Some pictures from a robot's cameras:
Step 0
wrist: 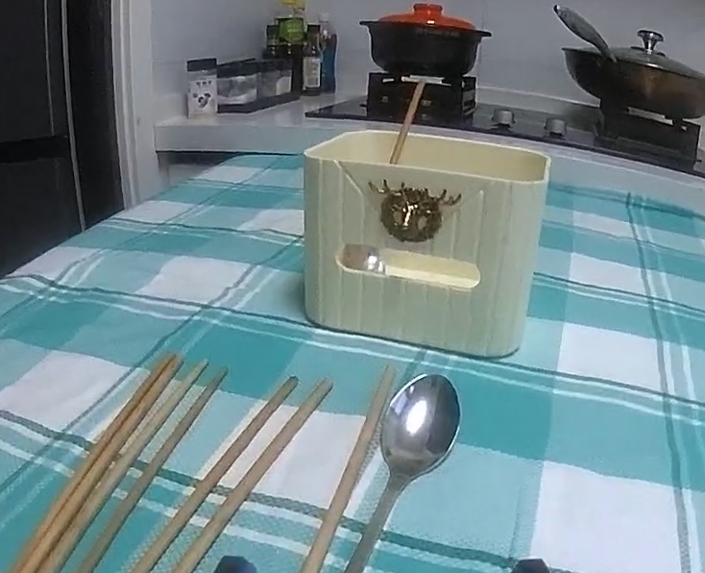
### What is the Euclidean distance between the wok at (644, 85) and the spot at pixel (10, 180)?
119.1cm

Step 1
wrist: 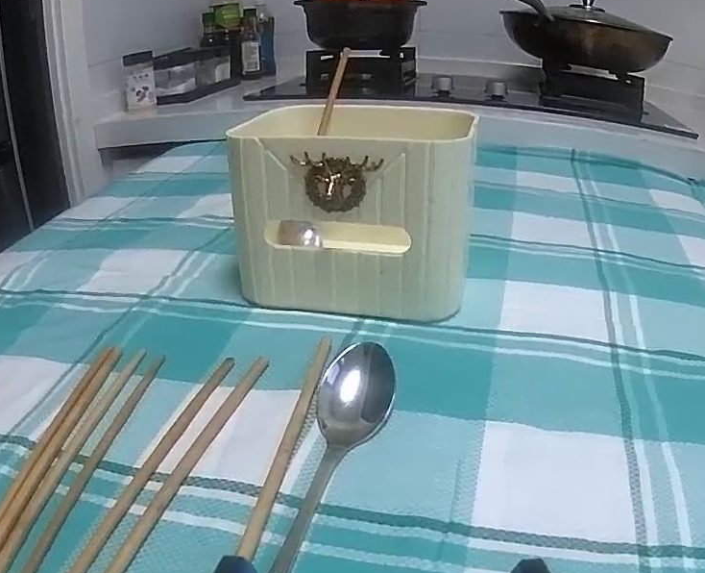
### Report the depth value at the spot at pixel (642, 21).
114.4cm

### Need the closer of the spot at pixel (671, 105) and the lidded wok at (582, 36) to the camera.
the lidded wok at (582, 36)

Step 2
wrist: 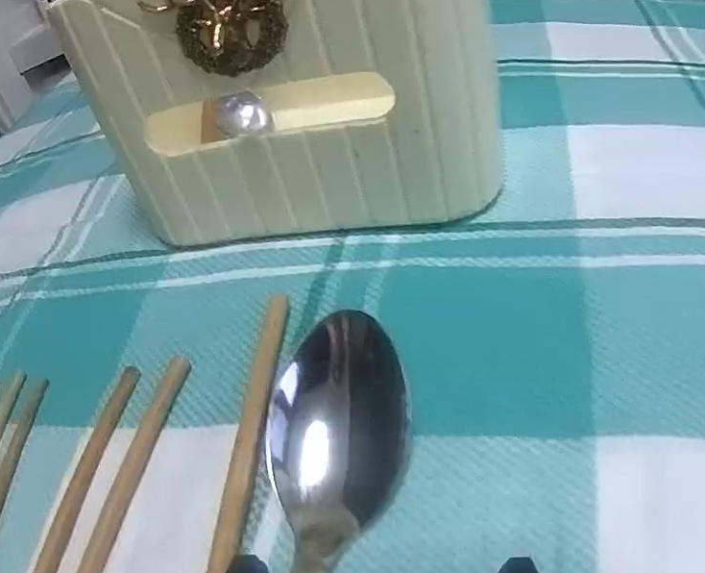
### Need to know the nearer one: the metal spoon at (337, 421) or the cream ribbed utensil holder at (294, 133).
the metal spoon

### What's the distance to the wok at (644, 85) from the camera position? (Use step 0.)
87.2cm

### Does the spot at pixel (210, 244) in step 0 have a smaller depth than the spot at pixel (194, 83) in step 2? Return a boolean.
false

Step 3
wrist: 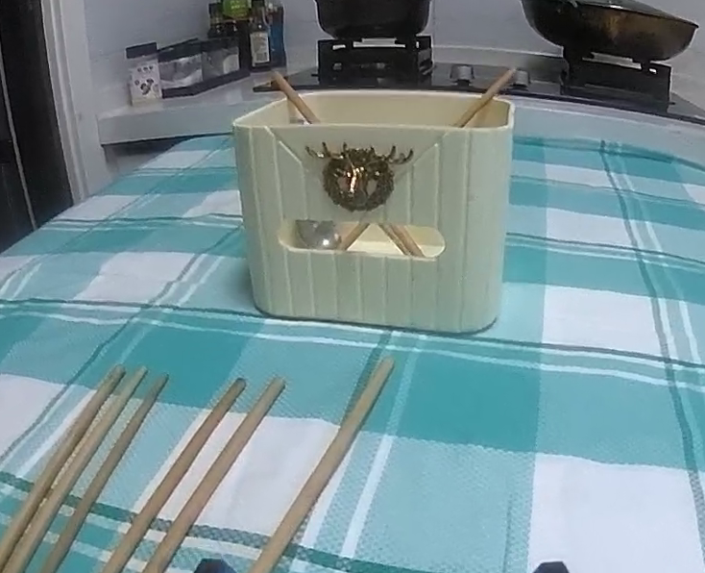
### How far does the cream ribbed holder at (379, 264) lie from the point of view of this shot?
33.9cm

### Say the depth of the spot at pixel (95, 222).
58.3cm

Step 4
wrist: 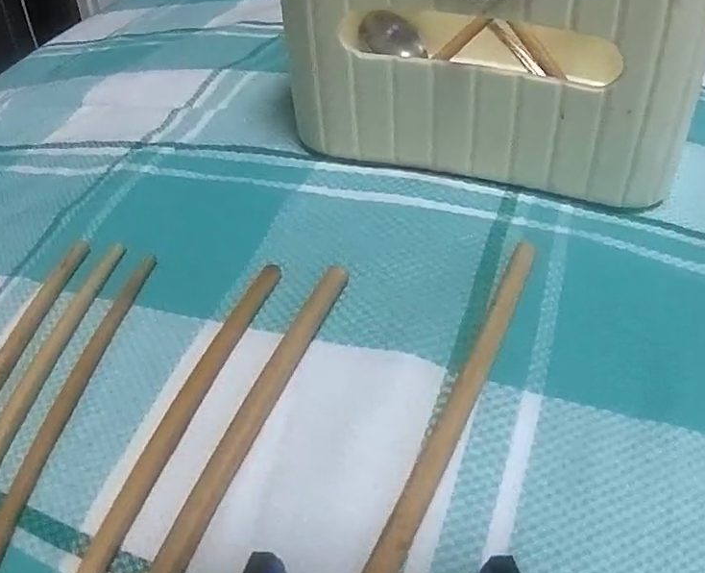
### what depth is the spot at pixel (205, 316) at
17.9cm

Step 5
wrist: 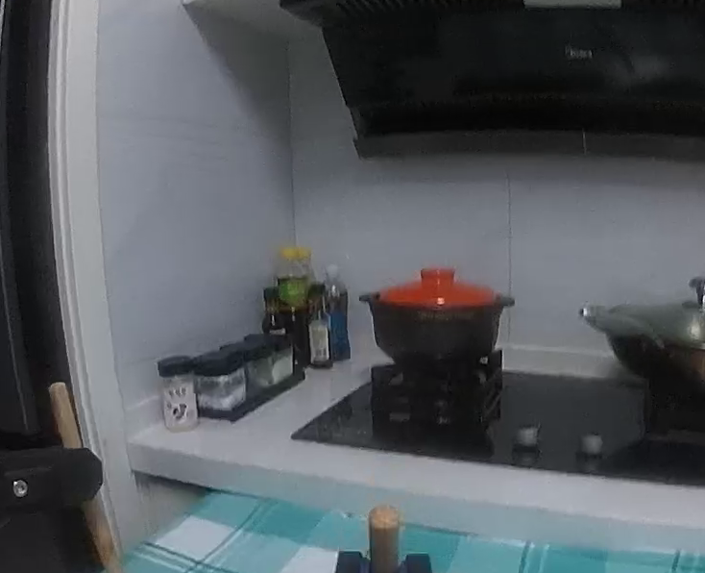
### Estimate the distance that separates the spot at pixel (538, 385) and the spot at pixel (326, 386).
38.8cm

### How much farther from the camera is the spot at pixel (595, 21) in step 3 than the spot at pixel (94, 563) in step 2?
67.2cm

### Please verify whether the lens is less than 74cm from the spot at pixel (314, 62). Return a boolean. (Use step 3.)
false

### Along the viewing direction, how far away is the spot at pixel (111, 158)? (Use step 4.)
26.4cm

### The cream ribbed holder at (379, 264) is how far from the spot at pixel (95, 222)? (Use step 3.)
38.0cm

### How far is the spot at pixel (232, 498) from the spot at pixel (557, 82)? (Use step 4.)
16.3cm

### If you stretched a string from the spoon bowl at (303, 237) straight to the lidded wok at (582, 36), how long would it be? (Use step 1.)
74.6cm

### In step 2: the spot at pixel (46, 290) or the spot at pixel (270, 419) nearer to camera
the spot at pixel (270, 419)

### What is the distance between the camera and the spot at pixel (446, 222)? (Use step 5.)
119.2cm

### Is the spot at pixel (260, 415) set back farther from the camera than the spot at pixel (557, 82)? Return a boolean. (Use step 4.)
false

